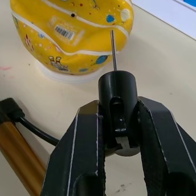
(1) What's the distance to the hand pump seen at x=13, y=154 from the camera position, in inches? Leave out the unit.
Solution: 8.7
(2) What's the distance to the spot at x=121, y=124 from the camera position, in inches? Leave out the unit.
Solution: 3.4
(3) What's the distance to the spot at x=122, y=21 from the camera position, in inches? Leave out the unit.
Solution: 11.3
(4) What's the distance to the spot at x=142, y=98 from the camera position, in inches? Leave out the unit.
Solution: 3.9
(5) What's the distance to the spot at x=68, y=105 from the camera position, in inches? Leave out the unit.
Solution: 12.0
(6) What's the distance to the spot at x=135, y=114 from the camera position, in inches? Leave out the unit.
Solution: 3.6
